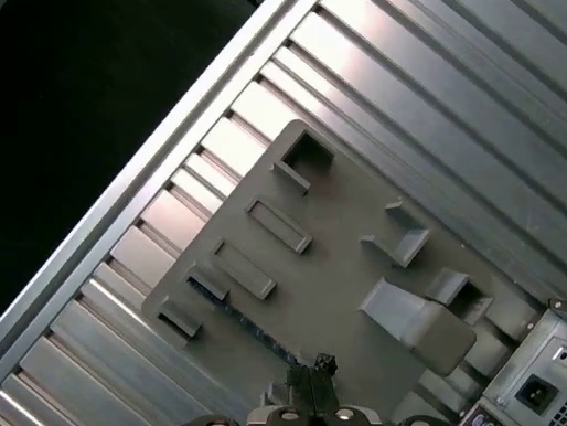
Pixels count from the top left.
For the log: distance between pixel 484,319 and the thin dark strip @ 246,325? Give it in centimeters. 20.4 centimeters
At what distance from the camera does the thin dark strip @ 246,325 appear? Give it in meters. 0.354 meters
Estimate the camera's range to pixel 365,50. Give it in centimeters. 37.9 centimeters
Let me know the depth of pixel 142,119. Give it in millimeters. 1191 millimeters
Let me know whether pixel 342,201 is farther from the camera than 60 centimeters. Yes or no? no
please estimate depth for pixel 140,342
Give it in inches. 14.3 inches
